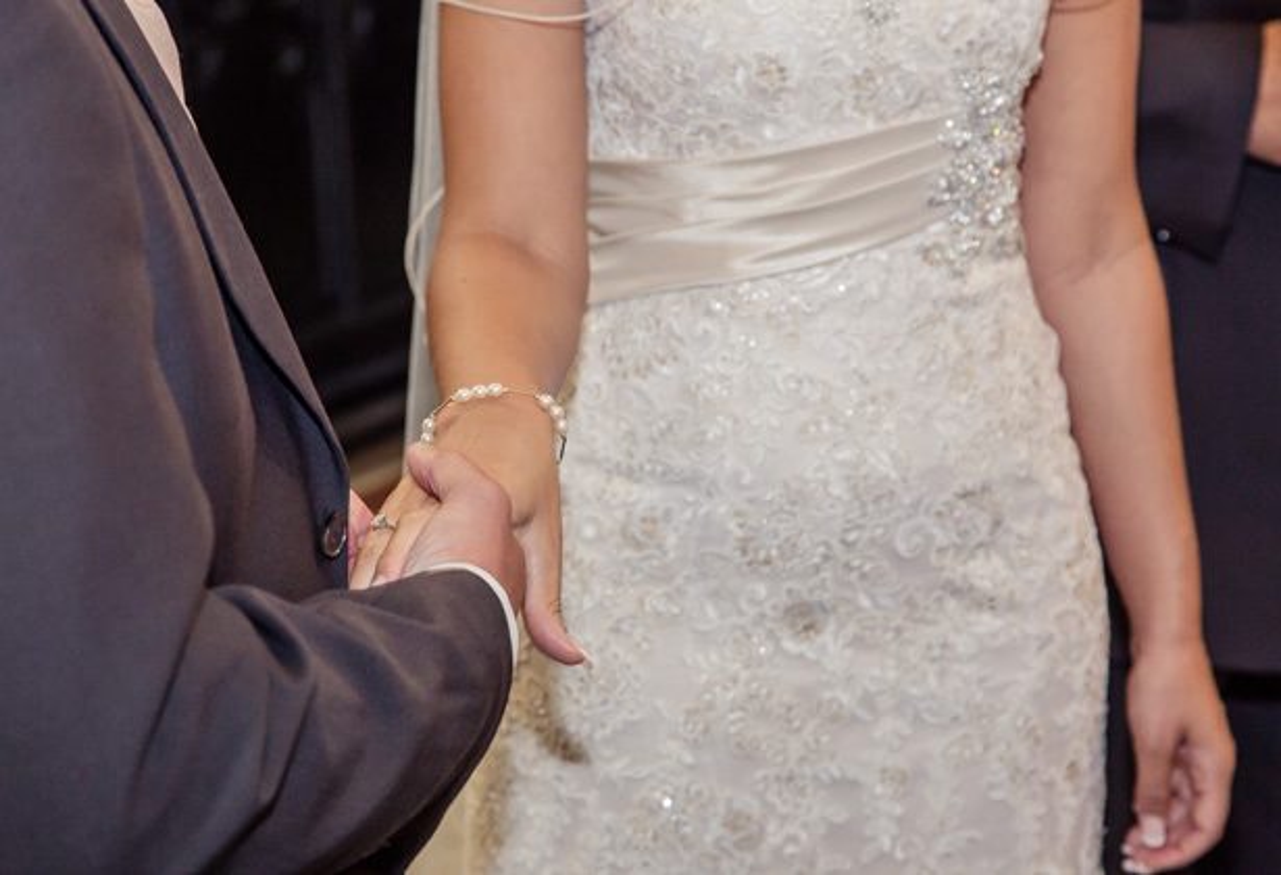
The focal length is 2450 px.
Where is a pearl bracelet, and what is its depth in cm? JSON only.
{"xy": [498, 394], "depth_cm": 130.1}
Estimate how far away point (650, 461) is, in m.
1.469
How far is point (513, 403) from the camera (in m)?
1.301
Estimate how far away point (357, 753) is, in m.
0.989
